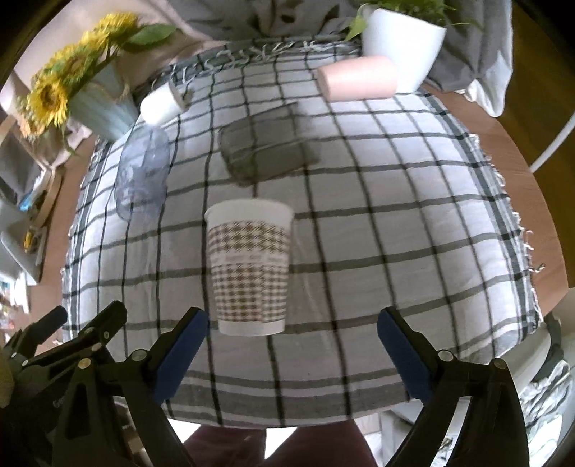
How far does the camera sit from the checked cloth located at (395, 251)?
19.9 centimetres
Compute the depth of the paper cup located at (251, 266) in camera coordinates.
15.1 centimetres
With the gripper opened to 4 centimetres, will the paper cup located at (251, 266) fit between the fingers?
no
